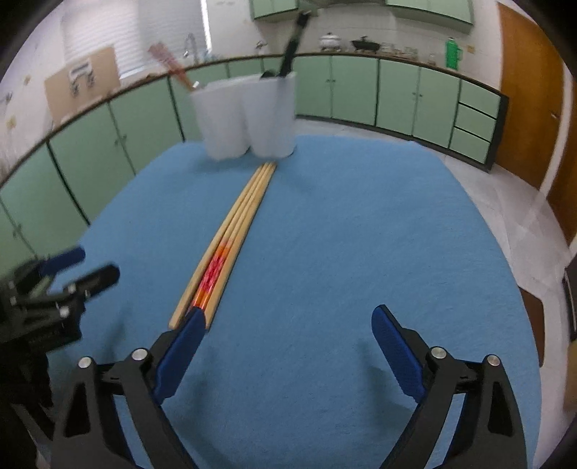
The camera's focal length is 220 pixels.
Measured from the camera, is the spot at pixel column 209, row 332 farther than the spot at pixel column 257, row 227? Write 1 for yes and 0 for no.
0
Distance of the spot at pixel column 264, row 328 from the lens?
approx. 0.139 meters
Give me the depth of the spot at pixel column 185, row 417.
approx. 0.095 meters
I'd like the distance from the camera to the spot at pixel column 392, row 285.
approx. 0.152 meters
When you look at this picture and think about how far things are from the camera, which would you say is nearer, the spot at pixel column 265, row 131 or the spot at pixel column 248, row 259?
the spot at pixel column 248, row 259
